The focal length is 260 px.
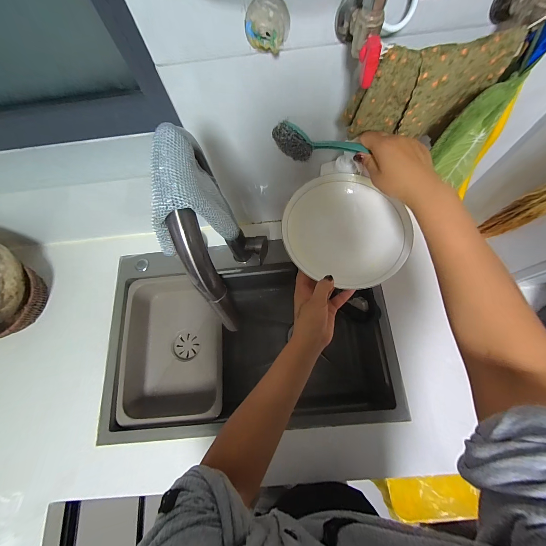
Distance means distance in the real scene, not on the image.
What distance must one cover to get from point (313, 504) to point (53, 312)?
1090mm

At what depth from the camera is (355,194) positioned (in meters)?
0.448

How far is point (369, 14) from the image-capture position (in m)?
0.252

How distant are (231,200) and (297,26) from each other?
0.356 metres

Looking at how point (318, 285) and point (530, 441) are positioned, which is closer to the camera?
point (530, 441)

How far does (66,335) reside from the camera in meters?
1.054

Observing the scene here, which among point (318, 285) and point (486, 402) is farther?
point (318, 285)

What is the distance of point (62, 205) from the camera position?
2.814 ft

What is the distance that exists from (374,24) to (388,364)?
568 mm

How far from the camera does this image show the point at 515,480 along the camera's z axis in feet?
0.580

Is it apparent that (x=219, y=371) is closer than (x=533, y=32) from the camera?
No

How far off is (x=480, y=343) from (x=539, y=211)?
0.350m

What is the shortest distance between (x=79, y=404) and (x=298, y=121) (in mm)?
1351

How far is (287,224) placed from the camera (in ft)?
1.386

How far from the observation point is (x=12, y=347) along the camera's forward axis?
2.883 ft

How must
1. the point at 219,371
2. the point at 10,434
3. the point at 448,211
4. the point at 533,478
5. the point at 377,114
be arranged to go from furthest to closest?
the point at 10,434, the point at 219,371, the point at 377,114, the point at 448,211, the point at 533,478

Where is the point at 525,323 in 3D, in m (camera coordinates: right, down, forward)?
(0.234, 0.047, 0.235)

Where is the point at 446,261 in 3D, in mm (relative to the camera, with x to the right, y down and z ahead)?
(193, -13, 282)

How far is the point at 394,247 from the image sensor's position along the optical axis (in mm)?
408

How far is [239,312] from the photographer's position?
842 mm

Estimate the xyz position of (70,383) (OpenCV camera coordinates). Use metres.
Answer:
(-0.824, 0.451, 1.053)

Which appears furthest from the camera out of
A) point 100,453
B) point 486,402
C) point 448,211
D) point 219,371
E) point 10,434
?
point 100,453

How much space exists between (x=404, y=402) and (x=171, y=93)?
691mm
